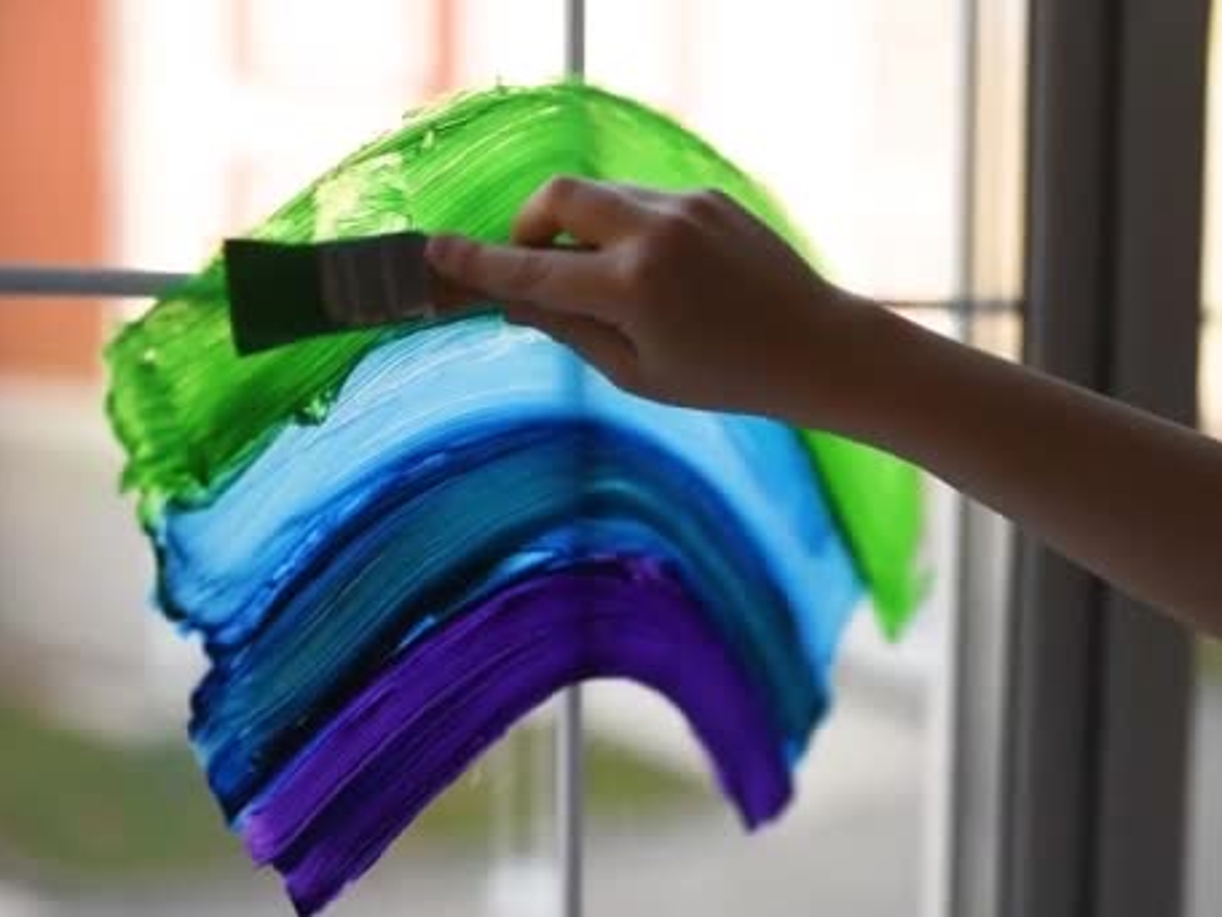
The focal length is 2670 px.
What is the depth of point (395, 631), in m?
0.925
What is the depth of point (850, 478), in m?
1.090
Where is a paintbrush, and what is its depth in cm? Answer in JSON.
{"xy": [325, 288], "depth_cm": 85.9}
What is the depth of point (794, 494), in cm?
106.6
